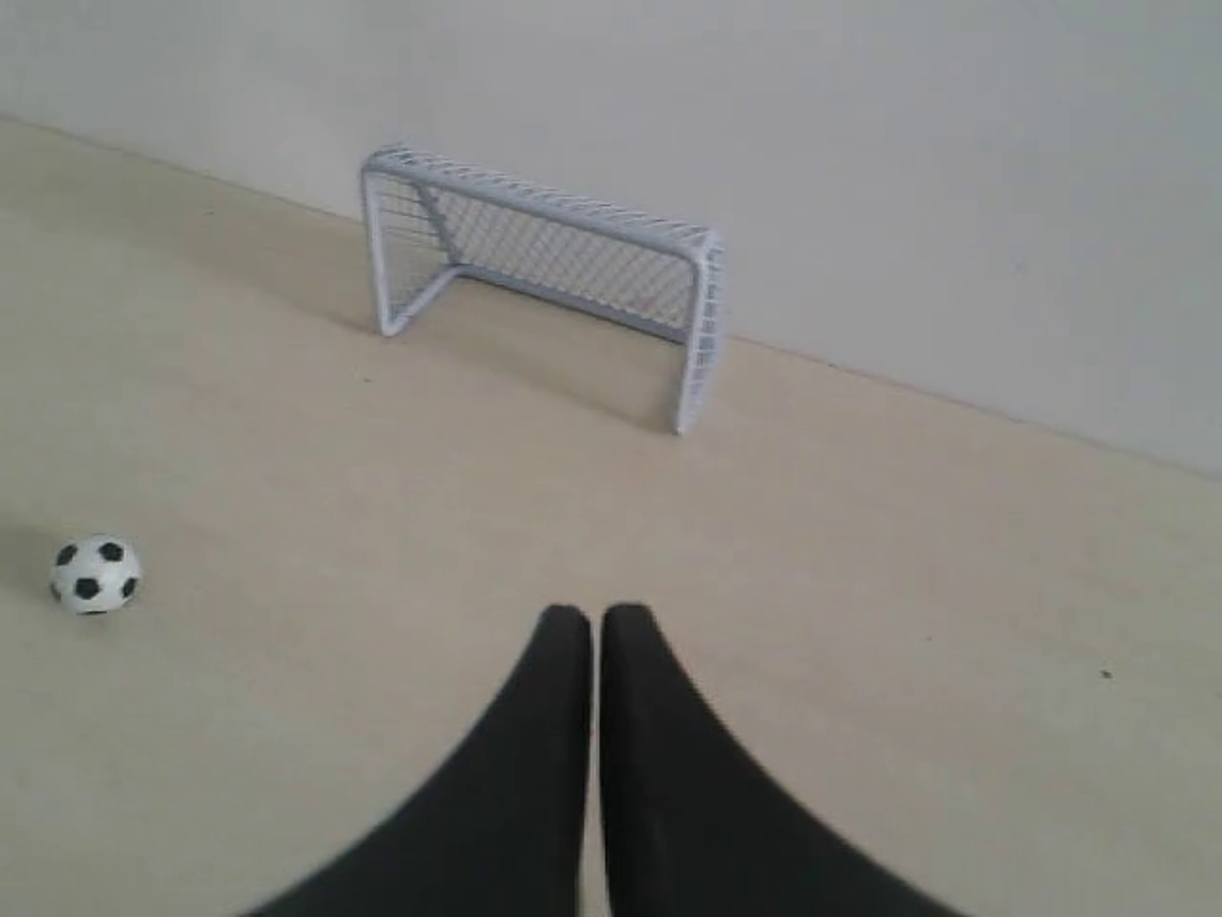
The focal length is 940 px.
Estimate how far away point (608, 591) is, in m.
0.459
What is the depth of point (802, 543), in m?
0.492
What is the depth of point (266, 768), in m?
0.380
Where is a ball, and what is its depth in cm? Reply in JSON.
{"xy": [96, 572], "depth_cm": 40.7}
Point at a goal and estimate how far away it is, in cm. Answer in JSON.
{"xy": [545, 249], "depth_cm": 60.6}
